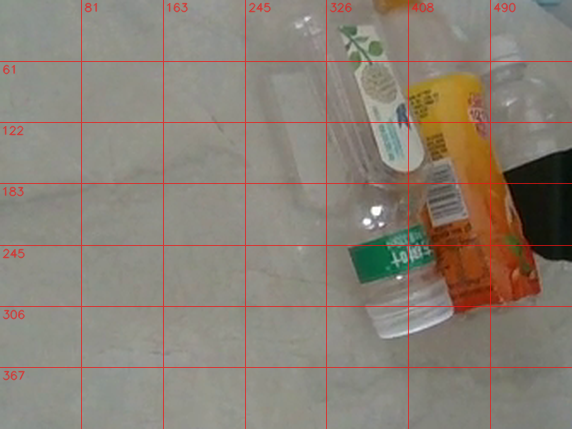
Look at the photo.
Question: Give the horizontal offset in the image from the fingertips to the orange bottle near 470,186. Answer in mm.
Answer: 101 mm to the right

